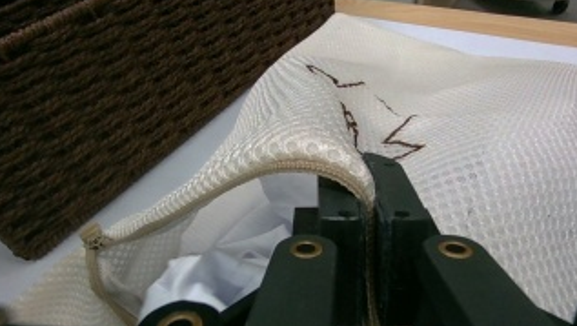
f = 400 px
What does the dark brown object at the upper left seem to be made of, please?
Woven wicker-like material
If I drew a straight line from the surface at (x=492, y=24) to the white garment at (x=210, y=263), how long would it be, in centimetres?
approx. 39.8 cm
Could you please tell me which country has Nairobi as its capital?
Kenya
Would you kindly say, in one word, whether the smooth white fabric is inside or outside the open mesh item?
Inside
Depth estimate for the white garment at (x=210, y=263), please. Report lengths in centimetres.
approx. 12.3 cm
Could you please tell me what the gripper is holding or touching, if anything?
The edge of a white mesh bag
